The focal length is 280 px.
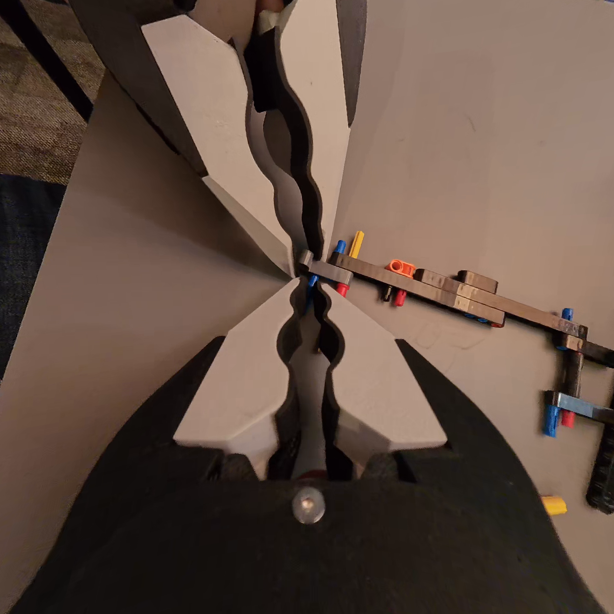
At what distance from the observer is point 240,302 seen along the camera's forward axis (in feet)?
0.496

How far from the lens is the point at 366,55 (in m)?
0.193

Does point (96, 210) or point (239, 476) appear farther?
point (96, 210)

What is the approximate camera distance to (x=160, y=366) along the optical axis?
14.1 cm

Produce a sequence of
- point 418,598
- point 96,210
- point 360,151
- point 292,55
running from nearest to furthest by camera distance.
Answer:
point 418,598 → point 292,55 → point 96,210 → point 360,151

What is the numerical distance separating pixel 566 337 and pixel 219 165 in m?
0.196

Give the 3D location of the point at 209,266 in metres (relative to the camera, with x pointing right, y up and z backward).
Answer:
(-0.053, 0.022, -0.154)

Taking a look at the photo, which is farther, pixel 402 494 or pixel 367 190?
pixel 367 190

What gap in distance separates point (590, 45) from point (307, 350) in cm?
31.8

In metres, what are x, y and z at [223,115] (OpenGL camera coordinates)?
(-0.028, 0.065, -0.098)

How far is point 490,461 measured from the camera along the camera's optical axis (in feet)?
0.193

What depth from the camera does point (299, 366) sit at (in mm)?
147

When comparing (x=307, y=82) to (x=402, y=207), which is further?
(x=402, y=207)

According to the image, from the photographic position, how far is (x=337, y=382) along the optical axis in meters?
0.078

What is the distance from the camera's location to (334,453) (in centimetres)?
13.8

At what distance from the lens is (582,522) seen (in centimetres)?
14.2

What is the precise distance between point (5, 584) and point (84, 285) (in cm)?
12.9

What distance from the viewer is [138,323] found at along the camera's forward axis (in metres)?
0.144

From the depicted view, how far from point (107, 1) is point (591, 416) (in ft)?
0.836

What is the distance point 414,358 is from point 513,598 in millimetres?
53

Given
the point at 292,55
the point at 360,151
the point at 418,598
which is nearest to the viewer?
the point at 418,598

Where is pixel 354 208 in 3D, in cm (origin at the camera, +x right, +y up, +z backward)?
(2.8, 5.9, -16.9)

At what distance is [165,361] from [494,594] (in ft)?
0.464
